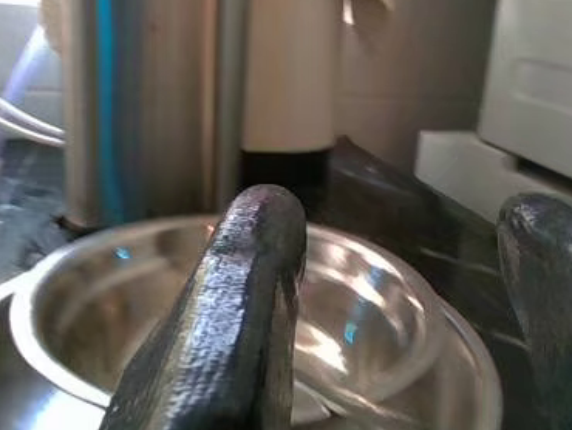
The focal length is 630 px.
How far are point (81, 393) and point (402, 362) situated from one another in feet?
0.326

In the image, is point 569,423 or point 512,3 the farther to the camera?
point 512,3

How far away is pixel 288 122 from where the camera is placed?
0.498m

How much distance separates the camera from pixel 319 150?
53.9cm

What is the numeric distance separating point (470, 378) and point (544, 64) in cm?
33.5

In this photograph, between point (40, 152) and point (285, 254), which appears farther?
point (40, 152)

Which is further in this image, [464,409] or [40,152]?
[40,152]

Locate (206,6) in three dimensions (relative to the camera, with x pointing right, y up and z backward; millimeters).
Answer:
(-45, 119, -352)

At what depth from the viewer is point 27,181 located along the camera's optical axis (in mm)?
477

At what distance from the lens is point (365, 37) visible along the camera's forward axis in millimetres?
518

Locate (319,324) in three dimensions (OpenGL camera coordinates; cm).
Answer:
(1.4, -4.4, -25.1)

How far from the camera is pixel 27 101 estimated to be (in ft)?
1.770

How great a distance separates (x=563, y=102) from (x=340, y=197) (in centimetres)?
18.7

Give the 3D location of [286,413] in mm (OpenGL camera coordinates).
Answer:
(0, -22, -69)

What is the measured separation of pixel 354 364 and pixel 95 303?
100mm

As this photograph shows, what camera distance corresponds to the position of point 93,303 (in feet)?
0.784

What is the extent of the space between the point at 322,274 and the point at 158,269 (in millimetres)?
68

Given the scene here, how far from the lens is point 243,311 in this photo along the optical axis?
66 millimetres

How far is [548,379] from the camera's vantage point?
7.8 centimetres

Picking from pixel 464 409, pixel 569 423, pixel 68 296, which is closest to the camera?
pixel 569 423

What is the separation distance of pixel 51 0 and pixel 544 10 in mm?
360

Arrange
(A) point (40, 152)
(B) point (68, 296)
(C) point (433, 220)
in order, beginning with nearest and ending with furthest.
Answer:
(B) point (68, 296), (C) point (433, 220), (A) point (40, 152)

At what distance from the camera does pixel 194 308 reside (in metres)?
0.067
